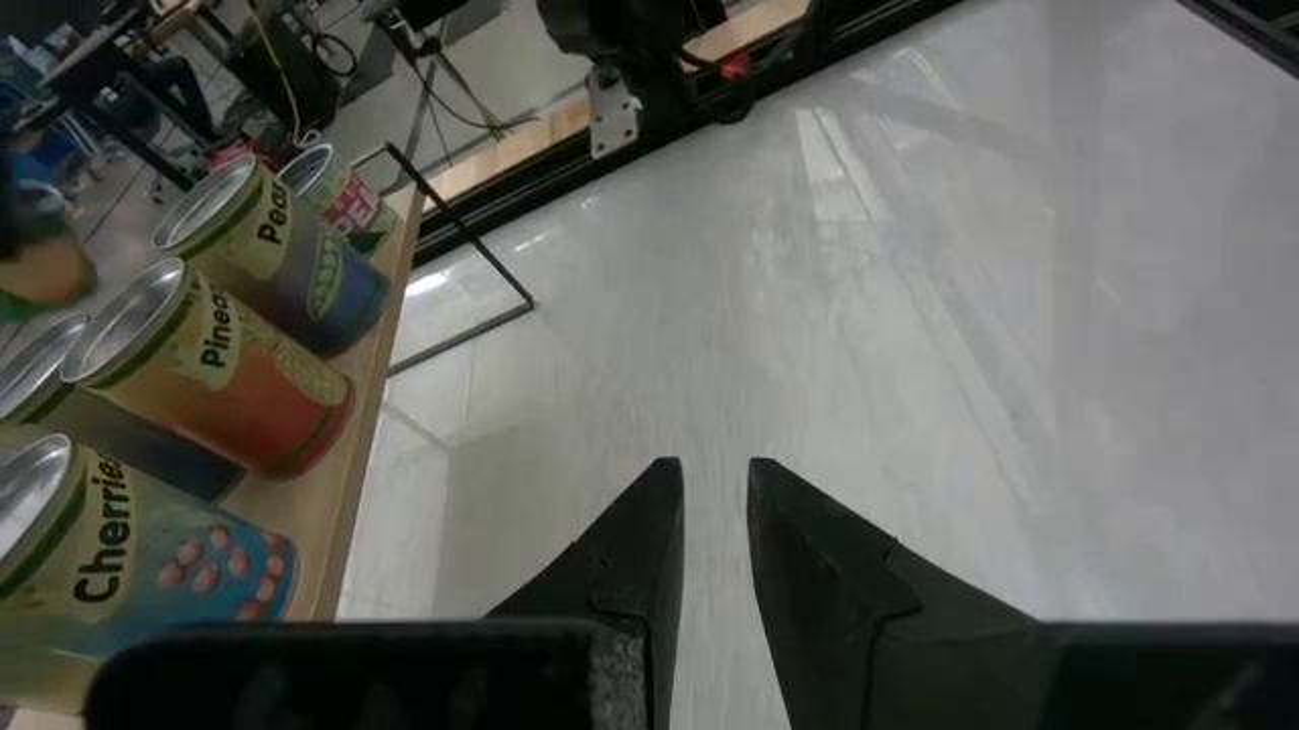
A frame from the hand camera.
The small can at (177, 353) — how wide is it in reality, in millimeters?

62 mm

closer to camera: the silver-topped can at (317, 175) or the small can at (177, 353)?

the small can

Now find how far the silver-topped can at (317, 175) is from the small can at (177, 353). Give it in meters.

0.157 m

